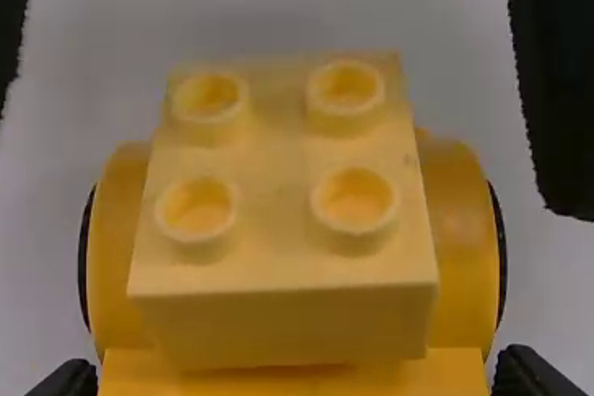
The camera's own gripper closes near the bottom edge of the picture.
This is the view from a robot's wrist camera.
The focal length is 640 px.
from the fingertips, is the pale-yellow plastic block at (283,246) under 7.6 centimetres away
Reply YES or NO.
YES
